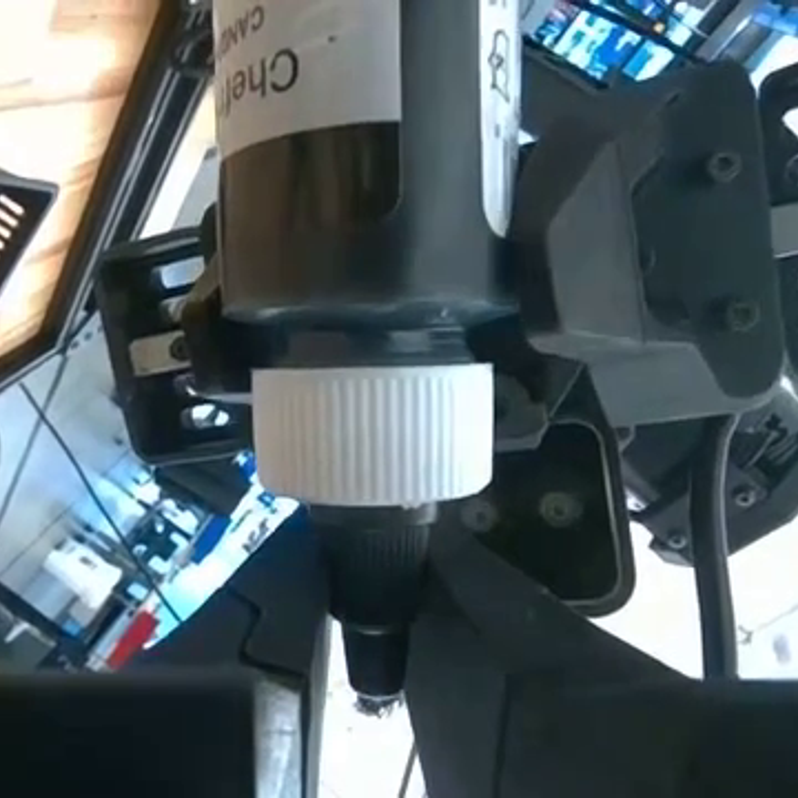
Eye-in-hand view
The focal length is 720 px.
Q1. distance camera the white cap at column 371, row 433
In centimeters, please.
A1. 8.5 centimeters from the camera.

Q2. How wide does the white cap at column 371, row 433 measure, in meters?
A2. I'd say 0.016 meters.

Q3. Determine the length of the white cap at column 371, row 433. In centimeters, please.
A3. close to 3.0 centimeters

